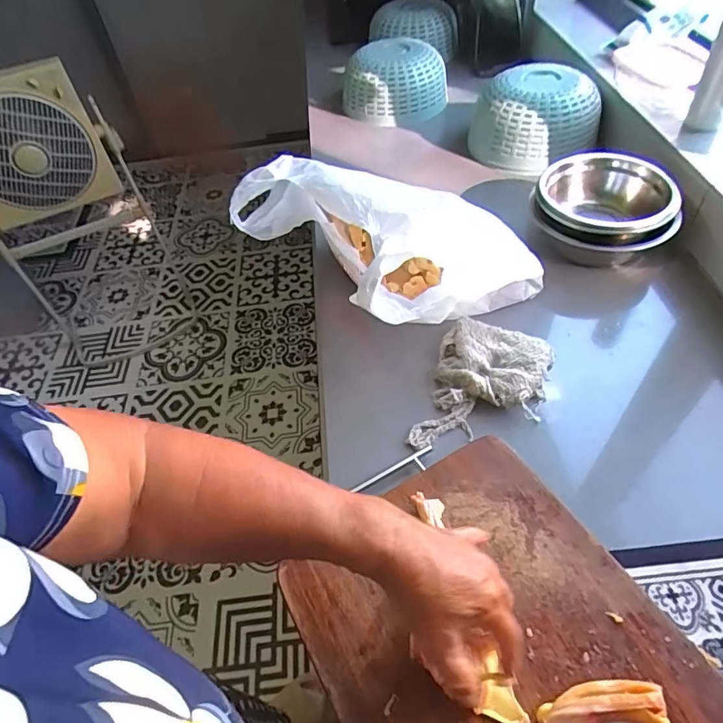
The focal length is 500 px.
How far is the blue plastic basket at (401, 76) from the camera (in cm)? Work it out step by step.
Edges: (343, 82), (447, 82)
Real size ~ 22.9 cm
Size in pixels = 447 - 343 = 104 px
Distance from the camera = focal length * real size / size in pixels = 500 * 22.9 / 104 = 110.1 cm
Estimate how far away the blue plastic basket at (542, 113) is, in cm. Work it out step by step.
Edges: (471, 118), (600, 118)
Real size ~ 24.2 cm
Size in pixels = 600 - 471 = 129 px
Distance from the camera = focal length * real size / size in pixels = 500 * 24.2 / 129 = 93.8 cm
